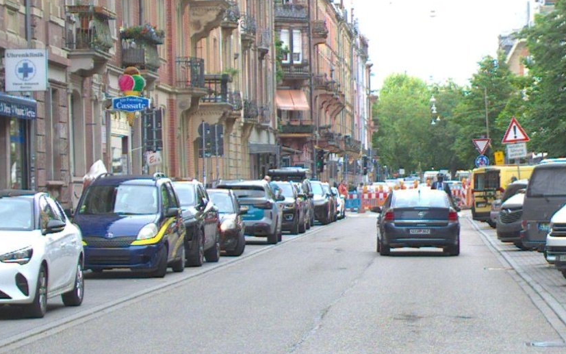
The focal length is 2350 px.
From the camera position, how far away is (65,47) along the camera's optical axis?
49.7m

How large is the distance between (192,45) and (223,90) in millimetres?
2267

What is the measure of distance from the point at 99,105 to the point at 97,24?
6.21 feet

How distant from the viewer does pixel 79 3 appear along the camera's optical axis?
169 ft

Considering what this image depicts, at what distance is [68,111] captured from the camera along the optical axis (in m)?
50.1

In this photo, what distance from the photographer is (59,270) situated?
26297mm

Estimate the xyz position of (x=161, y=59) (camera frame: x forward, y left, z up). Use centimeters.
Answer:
(6255, 324, 311)

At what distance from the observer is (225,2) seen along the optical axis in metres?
79.0

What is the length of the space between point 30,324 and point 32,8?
2196cm

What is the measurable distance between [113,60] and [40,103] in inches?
282

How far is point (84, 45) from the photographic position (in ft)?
171

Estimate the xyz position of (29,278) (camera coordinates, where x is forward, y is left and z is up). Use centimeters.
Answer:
(2591, 280, -111)

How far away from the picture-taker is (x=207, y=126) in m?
76.9

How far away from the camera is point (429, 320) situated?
88.4 feet

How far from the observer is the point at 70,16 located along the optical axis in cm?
5016

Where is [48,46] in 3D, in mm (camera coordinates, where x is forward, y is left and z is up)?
(47947, 4766, 2636)
